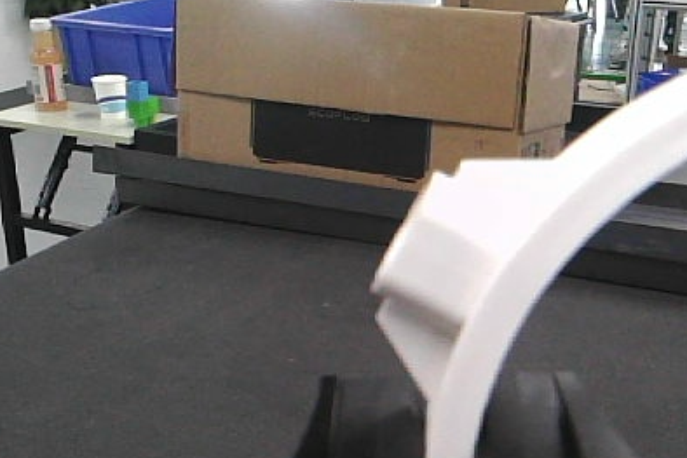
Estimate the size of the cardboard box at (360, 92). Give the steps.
Physical size ≈ 50.0 cm
Endpoints: (176, 79), (571, 107)
Apparent size = √((571 - 176)² + (107 - 79)²) = 396 px
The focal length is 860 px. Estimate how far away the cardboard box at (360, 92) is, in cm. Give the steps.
Depth = focal length · physical size / apparent size = 860 · 50.0 / 396 = 108.6 cm
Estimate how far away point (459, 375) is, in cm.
8.8
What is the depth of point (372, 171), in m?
1.043
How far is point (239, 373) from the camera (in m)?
0.770
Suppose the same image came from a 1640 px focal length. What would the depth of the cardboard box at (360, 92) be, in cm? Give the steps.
Depth = focal length · physical size / apparent size = 1640 · 50.0 / 396 = 207.1 cm
